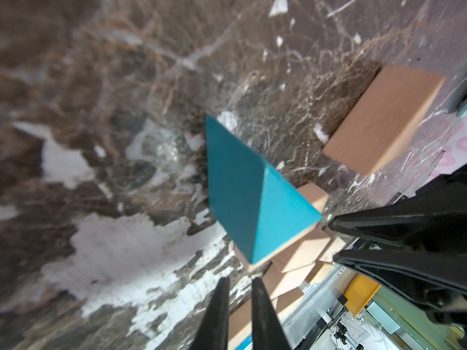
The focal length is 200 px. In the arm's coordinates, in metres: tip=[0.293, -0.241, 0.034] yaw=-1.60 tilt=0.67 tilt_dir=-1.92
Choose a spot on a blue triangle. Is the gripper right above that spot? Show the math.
Blue triangle: at (249, 194)
Spot straight below the gripper: (216, 253)
Gap right in the picture ≈ -0.001 m
Gap up in the picture ≈ 0.060 m
Picture right, in the arm's axes = (cos(yaw), sin(yaw)) = (cos(-1.60), sin(-1.60)) = (-0.029, -1.000)
Picture up, in the arm's axes = (-sin(yaw), cos(yaw)) = (1.000, -0.029)
Move = gap right × picture right + gap up × picture up = -0.001 × (-0.029, -1.000) + 0.060 × (1.000, -0.029) = (0.060, -0.001) m
New position = tip + move = (0.293, -0.241) + (0.060, -0.001) = (0.353, -0.242) m
Length of the move = √(0.060² + (-0.001)²) = 0.060 m
Lined up (within 0.02 m)? 0.060 ≥ 0.02, so no
